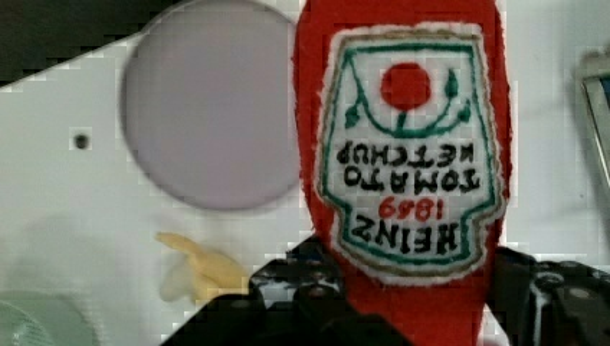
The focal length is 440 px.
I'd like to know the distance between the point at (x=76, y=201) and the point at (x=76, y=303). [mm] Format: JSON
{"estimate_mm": 109}
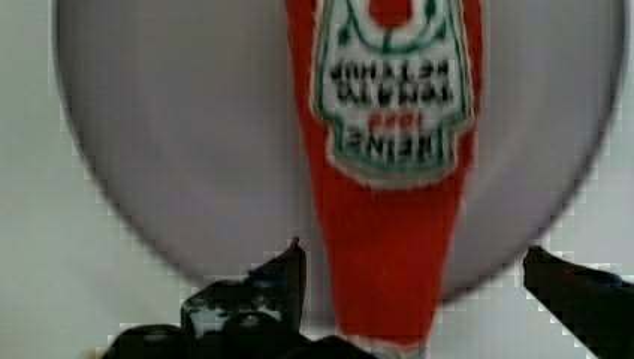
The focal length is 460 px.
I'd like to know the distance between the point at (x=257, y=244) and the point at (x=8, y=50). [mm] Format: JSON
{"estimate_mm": 139}
